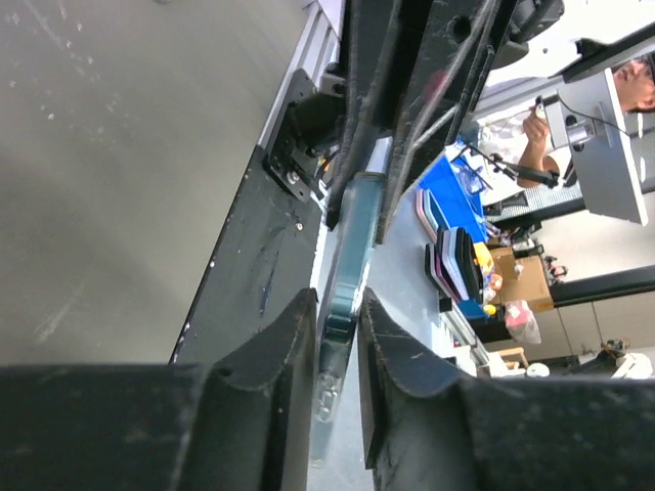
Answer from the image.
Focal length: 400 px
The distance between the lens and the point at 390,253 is 25.0in.
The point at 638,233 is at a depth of 170.2in.
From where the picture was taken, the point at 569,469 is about 1.1in away.
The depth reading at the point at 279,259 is 14.9in.
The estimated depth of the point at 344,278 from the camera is 4.7in.
